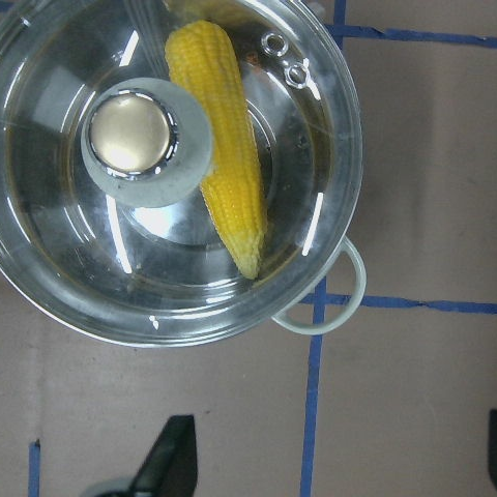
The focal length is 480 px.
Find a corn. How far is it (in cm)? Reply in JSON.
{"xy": [201, 57], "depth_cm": 32.4}
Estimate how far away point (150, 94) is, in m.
0.23
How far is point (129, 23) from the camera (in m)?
0.32
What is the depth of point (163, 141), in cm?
22.6
